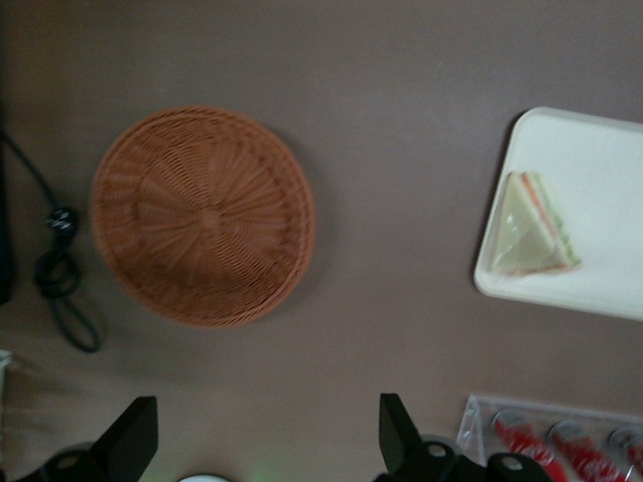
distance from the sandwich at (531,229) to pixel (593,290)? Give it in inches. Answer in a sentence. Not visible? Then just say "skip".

It's about 5.3 inches.

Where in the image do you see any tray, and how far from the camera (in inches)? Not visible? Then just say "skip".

(603,181), 21.3 inches

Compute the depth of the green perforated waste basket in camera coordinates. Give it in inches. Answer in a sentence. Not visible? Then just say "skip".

skip

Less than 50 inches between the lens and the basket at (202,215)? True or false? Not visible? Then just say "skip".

true

